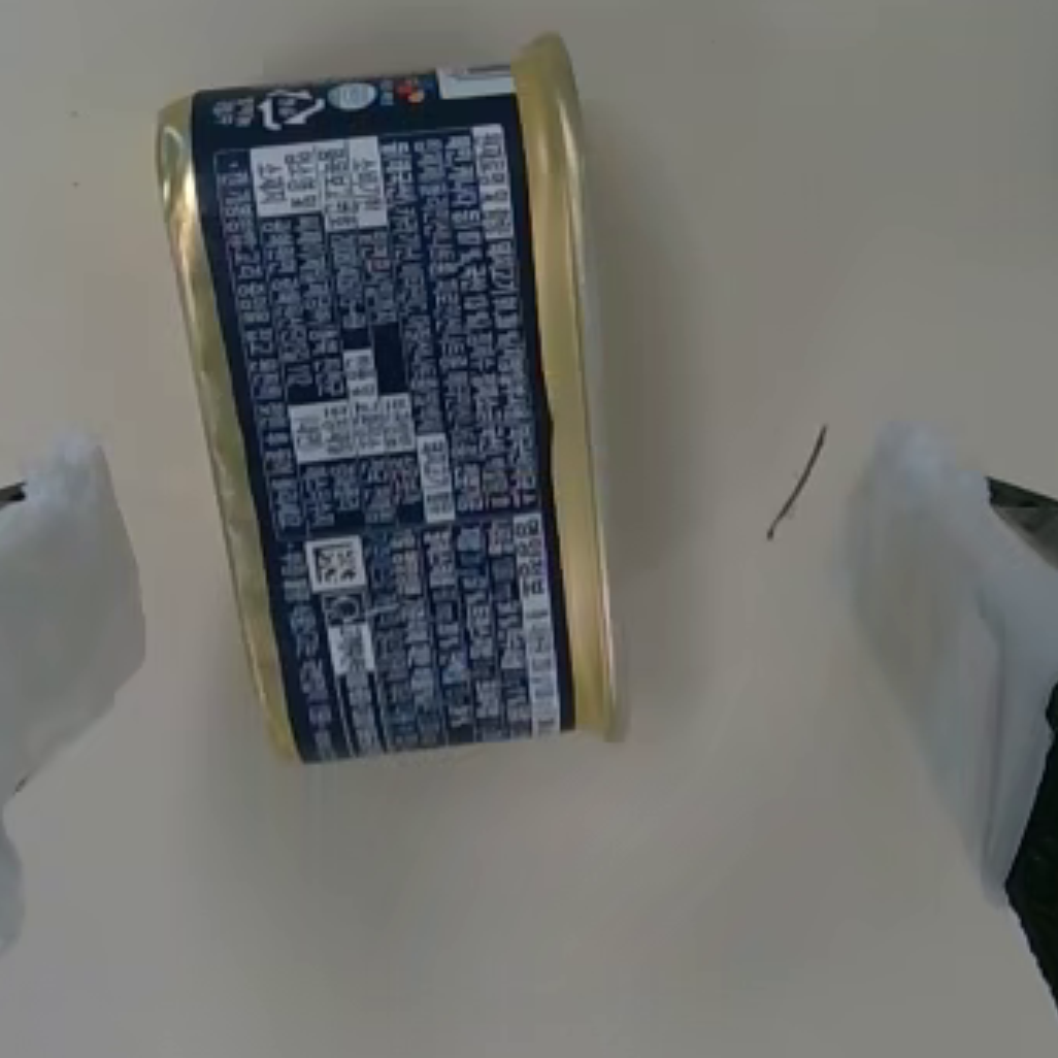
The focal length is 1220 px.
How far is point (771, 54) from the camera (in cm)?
19.4
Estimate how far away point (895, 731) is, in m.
0.242
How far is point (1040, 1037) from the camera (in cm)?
27.8
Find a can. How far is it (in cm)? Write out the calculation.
Location: (378, 233)
Edges: (364, 79), (423, 748)
Apparent size = √((423 - 364)² + (748 - 79)²) = 672 px
True size ≈ 8.6 cm
Distance = focal length · true size / apparent size = 1220 · 8.6 / 672 = 15.6 cm
